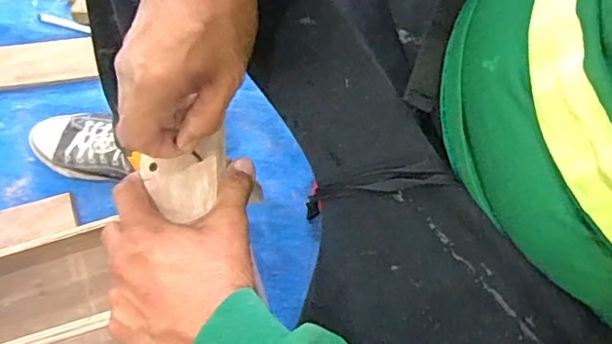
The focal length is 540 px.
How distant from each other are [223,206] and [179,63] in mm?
106

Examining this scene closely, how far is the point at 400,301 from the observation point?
360 mm

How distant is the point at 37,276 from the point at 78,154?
0.19 metres

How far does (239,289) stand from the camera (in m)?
0.33

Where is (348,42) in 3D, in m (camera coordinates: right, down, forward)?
(0.031, -0.094, 0.398)

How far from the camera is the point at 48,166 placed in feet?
2.71

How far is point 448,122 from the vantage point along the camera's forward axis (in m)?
0.36

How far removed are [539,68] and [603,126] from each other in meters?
0.06

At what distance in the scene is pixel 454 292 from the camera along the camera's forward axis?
35.5 centimetres

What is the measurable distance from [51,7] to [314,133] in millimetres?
688

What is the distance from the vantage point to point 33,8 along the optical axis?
0.87m

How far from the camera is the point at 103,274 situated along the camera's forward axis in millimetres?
798

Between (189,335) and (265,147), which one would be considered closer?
(189,335)

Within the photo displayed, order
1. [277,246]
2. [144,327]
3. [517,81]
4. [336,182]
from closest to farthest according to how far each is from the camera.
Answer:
1. [517,81]
2. [144,327]
3. [336,182]
4. [277,246]

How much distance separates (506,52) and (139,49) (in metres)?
0.22

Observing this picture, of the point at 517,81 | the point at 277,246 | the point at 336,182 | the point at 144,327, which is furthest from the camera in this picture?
the point at 277,246

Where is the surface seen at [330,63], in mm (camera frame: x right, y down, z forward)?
(18, -79, 398)

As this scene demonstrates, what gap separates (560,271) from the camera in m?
0.32

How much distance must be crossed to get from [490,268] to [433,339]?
0.06 metres

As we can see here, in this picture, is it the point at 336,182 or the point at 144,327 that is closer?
the point at 144,327

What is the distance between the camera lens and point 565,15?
0.27m

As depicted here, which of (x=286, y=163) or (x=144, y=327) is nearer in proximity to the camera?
(x=144, y=327)

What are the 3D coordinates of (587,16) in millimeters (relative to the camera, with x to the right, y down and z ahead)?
(129, -71, 253)
